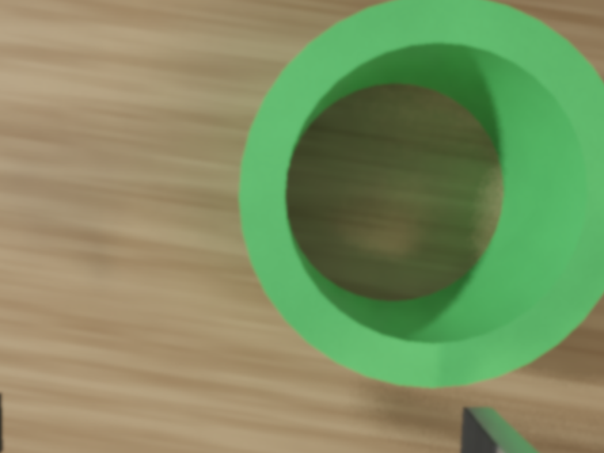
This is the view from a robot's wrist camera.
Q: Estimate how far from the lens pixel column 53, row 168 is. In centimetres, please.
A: 17.1 cm
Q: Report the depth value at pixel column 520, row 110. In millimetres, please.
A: 145 mm
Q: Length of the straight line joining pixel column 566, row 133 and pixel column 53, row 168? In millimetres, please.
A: 160 mm
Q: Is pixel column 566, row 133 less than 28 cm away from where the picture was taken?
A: Yes
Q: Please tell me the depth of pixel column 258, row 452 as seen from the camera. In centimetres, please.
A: 18.1 cm
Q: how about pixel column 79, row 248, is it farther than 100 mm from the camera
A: Yes
